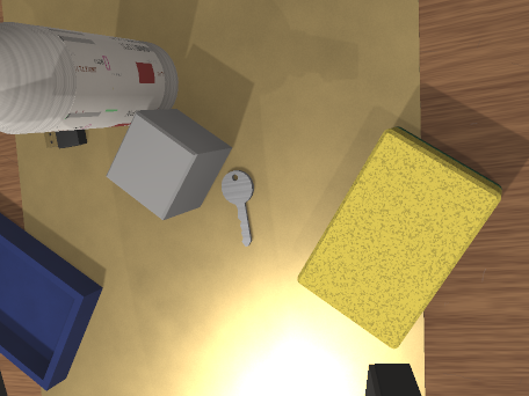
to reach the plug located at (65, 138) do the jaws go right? no
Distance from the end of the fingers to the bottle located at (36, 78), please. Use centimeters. 17.5cm
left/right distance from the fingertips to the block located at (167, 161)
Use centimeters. left by 3.5cm
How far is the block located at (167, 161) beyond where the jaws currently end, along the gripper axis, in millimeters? 189mm
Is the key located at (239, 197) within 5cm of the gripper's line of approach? no
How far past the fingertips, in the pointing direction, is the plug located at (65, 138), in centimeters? 26.0cm
